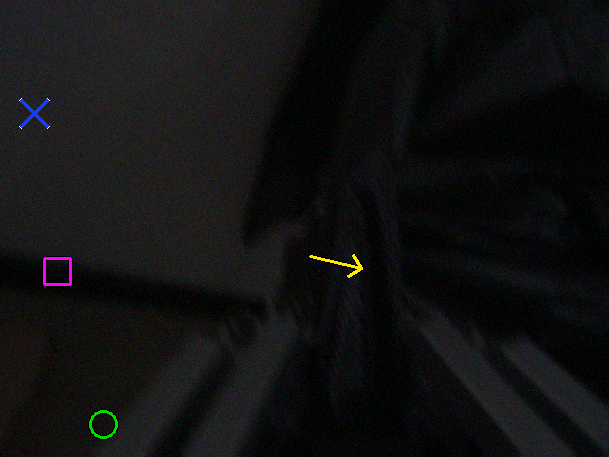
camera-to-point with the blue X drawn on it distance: 305 mm
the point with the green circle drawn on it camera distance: 379 mm
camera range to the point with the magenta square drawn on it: 407 mm
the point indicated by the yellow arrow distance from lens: 84 mm
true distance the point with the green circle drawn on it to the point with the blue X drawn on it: 277 mm
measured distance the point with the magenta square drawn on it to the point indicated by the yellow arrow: 471 mm
